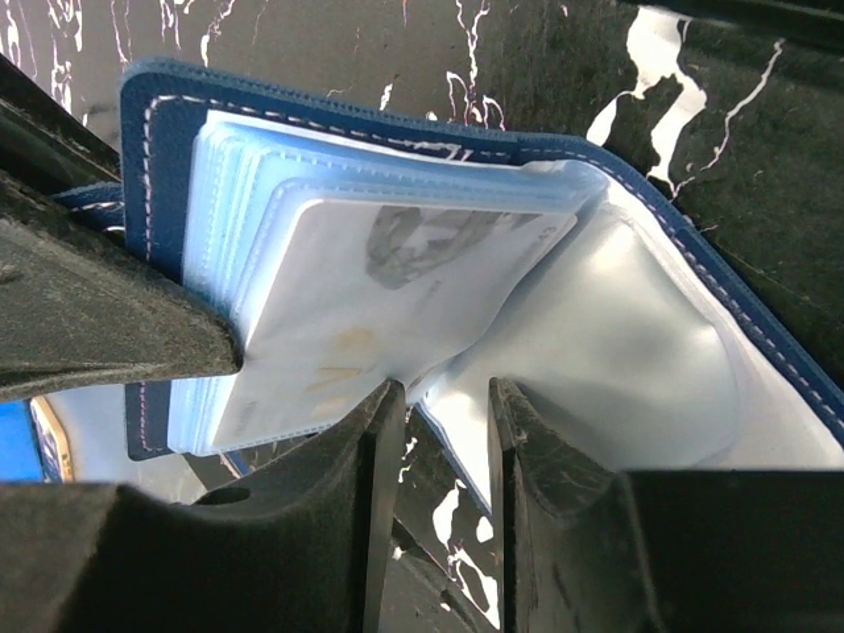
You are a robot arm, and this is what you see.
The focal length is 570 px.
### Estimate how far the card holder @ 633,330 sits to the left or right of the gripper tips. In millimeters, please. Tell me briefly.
Should be 41 mm right.

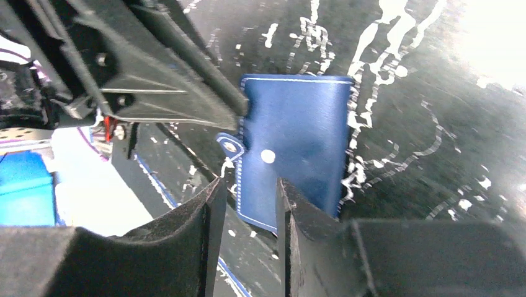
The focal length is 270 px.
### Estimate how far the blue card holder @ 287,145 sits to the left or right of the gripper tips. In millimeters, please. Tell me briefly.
Should be 23 mm right.

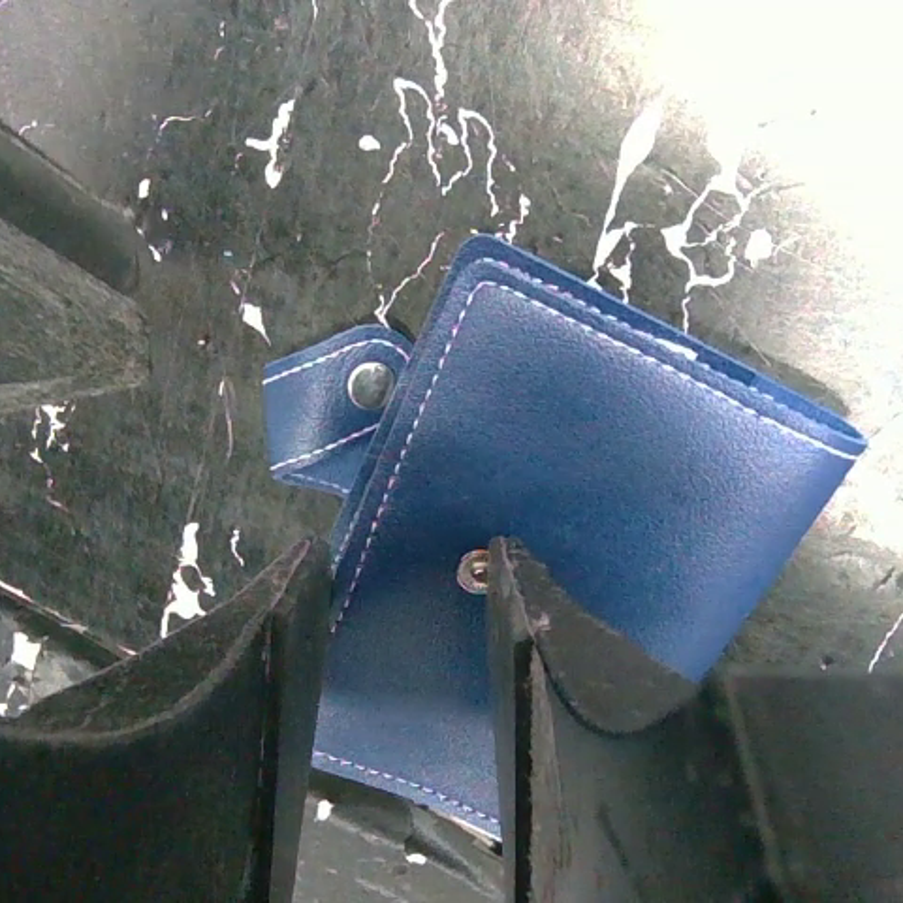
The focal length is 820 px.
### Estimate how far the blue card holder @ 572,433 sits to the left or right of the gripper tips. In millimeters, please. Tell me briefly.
Should be 29 mm right.

